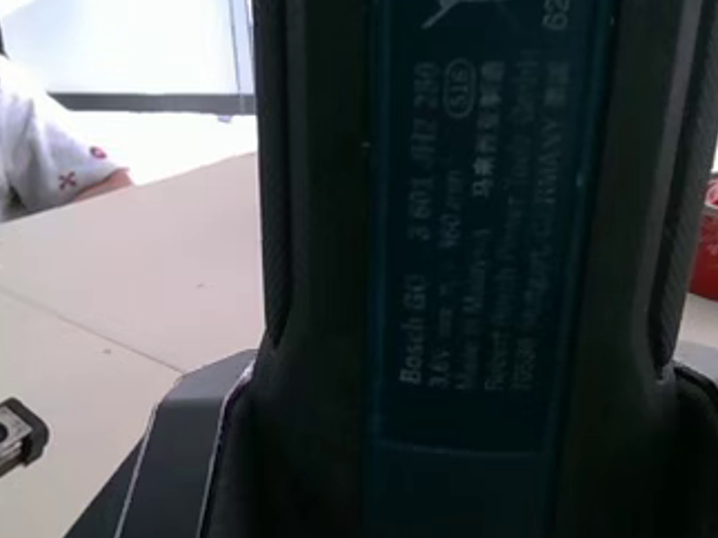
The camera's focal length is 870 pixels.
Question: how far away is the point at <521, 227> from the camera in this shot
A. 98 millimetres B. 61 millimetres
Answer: B

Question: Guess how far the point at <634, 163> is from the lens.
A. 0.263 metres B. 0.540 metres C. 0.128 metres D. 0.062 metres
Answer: D

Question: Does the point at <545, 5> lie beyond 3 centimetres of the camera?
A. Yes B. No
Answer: A

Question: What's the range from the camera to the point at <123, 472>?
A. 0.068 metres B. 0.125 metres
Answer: A

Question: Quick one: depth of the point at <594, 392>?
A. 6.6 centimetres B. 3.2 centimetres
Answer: A

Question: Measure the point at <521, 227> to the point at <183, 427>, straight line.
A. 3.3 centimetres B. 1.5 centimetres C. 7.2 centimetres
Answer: A

